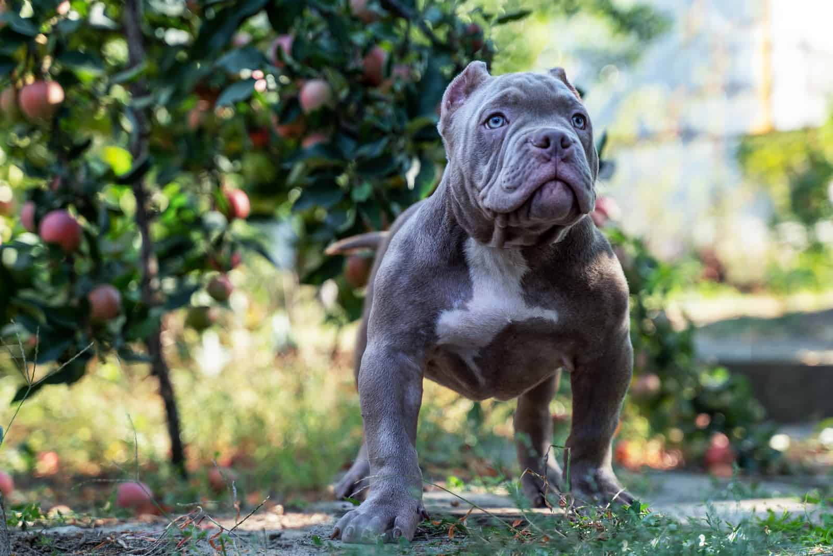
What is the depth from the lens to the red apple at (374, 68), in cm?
333.0
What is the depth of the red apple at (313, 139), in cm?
343.9
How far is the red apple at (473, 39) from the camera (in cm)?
323.6
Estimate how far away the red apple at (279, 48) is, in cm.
339.5
